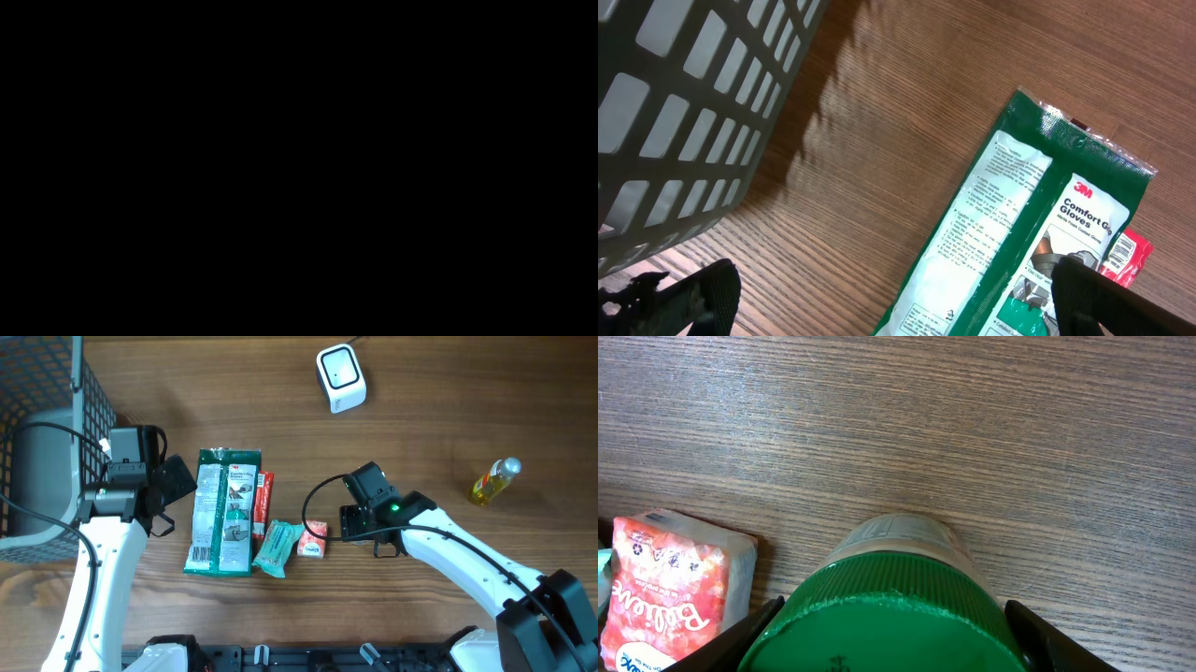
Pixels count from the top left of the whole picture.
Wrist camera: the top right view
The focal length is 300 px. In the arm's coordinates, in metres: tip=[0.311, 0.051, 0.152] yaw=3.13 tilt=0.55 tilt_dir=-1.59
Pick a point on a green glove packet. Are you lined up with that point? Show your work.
Green glove packet: at (1019, 232)
Spot straight below the gripper: (896, 225)
Offset right in the image ≈ 0.099 m
Offset up in the image ≈ -0.004 m
Image right, in the arm's axes = (cos(yaw), sin(yaw)) = (cos(3.13), sin(3.13)) = (-1.000, 0.012)
Image up, in the arm's axes = (-sin(yaw), cos(yaw)) = (-0.012, -1.000)
Move = offset right × image right + offset up × image up = 0.099 × (-1.000, 0.012) + (-0.004) × (-0.012, -1.000) = (-0.099, 0.005) m
New position = tip + move = (0.311, 0.051) + (-0.099, 0.005) = (0.212, 0.056) m
Length of the move = √((-0.099)² + 0.005²) = 0.099 m
Lined up (within 0.02 m)? 0.099 ≥ 0.02, so no
